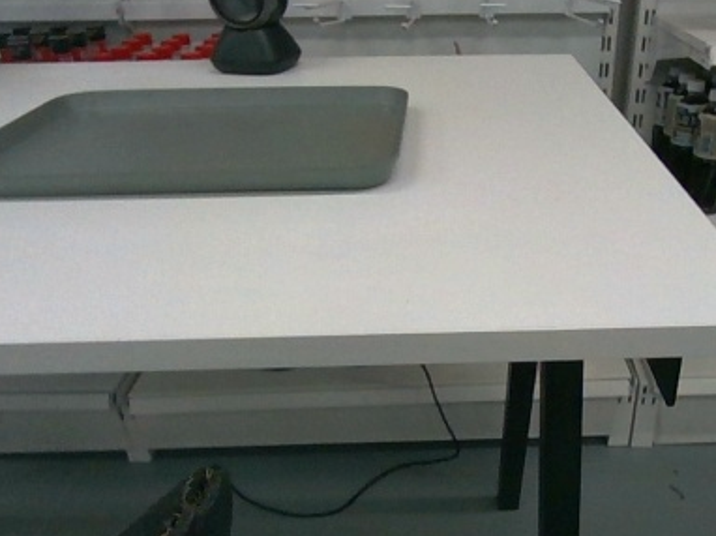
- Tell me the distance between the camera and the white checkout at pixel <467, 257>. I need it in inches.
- I'd say 18.2 inches.
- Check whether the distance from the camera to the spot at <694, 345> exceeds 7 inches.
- Yes.
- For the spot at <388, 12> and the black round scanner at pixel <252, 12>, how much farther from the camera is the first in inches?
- I'd say 18.9 inches.
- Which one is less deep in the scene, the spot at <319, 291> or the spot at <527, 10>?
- Closer: the spot at <319, 291>
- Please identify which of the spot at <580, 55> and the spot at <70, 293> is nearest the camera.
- I'd say the spot at <70, 293>.
